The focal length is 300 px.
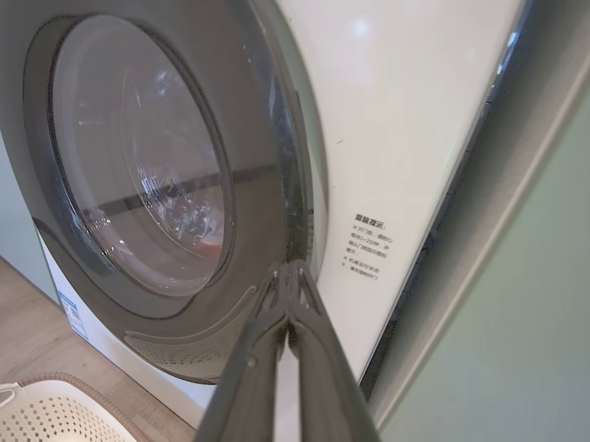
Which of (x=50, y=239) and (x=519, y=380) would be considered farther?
(x=50, y=239)

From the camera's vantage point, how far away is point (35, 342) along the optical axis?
2.116ft

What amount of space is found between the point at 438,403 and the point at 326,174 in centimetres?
21.1

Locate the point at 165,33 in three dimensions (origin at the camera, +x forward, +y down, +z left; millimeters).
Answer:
(204, -133, 92)

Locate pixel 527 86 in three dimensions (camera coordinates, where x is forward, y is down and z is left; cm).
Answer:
(15.5, -7.1, -12.2)

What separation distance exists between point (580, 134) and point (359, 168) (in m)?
0.114

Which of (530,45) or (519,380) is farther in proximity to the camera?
(519,380)

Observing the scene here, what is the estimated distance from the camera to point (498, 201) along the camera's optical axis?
0.578 ft

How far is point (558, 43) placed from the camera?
5.69 inches

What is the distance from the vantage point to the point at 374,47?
0.558 ft

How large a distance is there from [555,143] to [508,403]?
190 mm

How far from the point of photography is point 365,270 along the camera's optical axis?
223mm

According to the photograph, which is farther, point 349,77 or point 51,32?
point 51,32

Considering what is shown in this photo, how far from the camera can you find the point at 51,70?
0.315m

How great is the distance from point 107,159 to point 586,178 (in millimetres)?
446

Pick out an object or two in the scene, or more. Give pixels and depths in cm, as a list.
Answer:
- door [257,202]: 20.9 cm

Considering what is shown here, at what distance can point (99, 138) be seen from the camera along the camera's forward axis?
14.01 inches

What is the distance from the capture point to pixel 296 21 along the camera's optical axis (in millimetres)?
184
